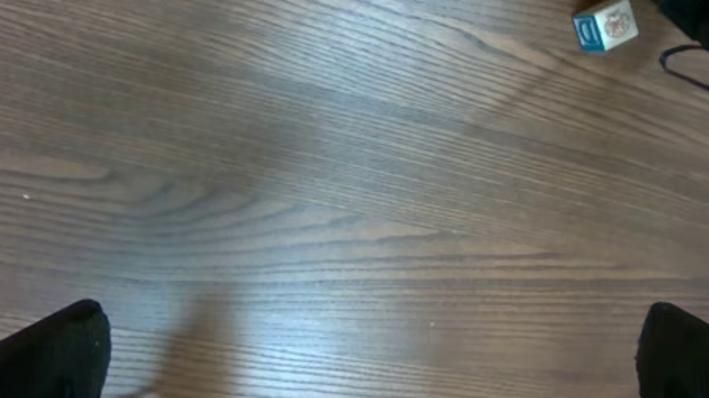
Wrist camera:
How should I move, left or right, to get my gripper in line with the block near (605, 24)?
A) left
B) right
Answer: B)
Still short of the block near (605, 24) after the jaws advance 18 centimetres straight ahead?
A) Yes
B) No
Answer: A)
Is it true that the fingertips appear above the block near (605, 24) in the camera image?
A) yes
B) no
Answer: B)
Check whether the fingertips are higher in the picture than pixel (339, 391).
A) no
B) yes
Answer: B)
